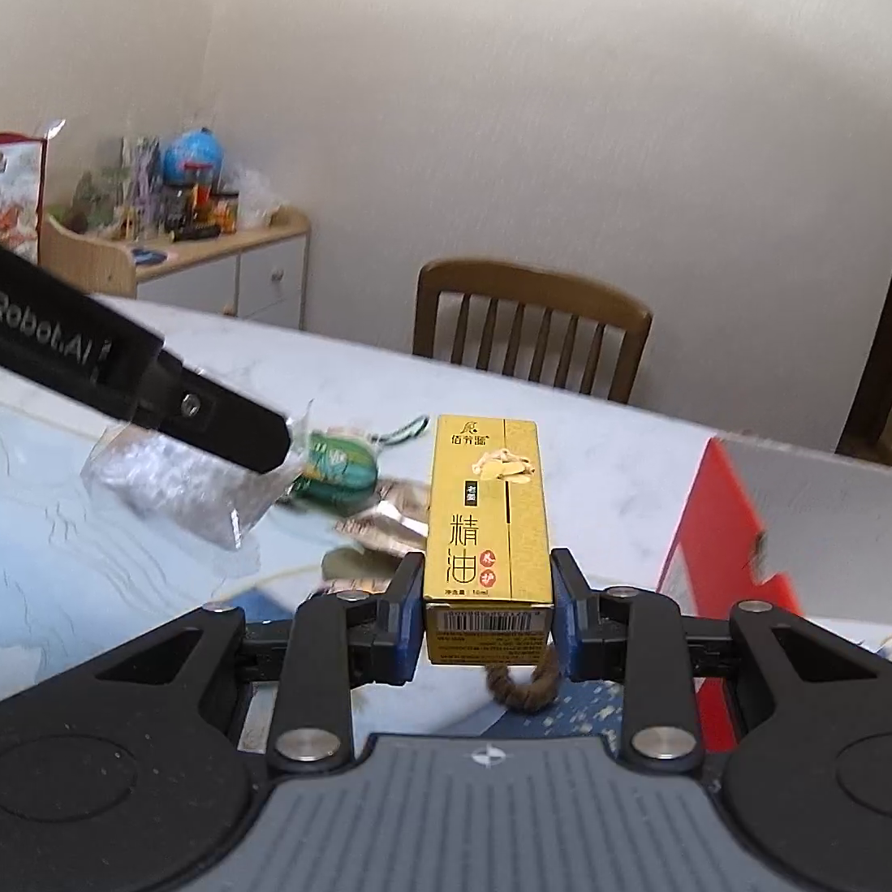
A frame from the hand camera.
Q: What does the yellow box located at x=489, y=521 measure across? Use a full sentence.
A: From the image, the width of the yellow box located at x=489, y=521 is estimated at 2.8 cm.
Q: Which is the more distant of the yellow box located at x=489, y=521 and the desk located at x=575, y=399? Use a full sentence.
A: Of the yellow box located at x=489, y=521 and the desk located at x=575, y=399, the more remote from the camera is the desk.
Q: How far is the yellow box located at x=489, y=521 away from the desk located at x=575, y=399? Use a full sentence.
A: The yellow box located at x=489, y=521 and the desk located at x=575, y=399 are 47.9 cm apart.
